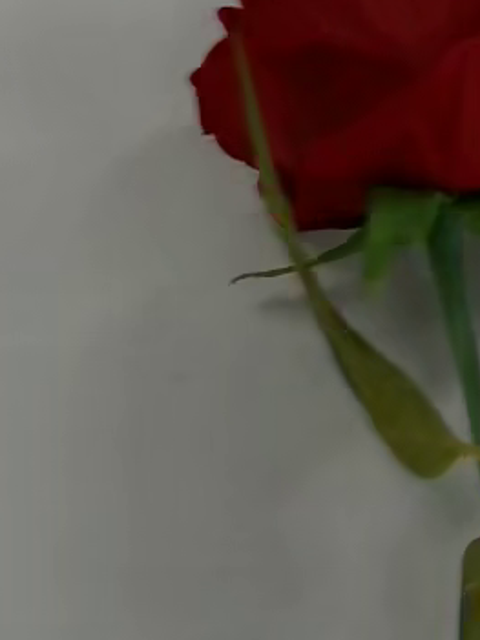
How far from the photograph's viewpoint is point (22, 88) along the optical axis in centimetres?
18.5

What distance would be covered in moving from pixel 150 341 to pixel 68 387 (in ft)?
0.07

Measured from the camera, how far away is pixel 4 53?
0.19 metres

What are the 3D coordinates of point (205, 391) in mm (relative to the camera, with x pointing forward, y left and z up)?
(167, 8, -17)

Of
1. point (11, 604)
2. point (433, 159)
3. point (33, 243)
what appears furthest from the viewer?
point (33, 243)

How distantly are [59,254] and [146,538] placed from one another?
0.227ft

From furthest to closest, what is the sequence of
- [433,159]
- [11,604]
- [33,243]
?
[33,243]
[11,604]
[433,159]

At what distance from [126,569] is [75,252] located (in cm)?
7.4

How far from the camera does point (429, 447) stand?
162mm

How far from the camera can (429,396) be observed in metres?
0.17

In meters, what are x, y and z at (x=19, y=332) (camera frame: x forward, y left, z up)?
(0.169, 0.050, -0.003)

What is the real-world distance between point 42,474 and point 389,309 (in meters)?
0.09

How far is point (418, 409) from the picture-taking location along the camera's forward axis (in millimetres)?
165

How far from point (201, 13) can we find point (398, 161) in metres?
0.09

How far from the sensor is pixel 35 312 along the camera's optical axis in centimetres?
17.1

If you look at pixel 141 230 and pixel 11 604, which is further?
pixel 141 230

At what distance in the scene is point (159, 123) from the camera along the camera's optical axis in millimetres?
184

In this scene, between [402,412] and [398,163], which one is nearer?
[398,163]

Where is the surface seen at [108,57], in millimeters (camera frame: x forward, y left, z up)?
(188, 32, 65)

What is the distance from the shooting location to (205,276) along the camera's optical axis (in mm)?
174

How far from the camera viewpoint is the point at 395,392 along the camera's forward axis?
0.542 ft

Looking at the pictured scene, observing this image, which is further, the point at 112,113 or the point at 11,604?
the point at 112,113

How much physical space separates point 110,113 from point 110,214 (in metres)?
0.03
